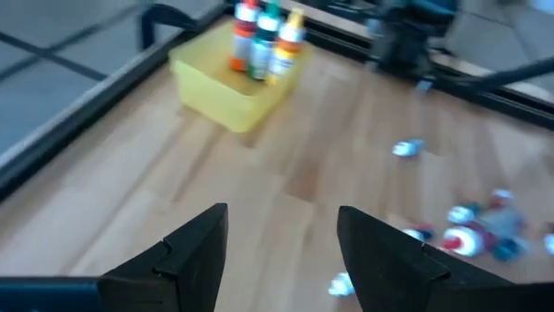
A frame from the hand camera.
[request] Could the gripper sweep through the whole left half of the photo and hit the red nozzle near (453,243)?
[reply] no
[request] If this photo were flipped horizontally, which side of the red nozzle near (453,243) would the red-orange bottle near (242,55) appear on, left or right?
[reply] right
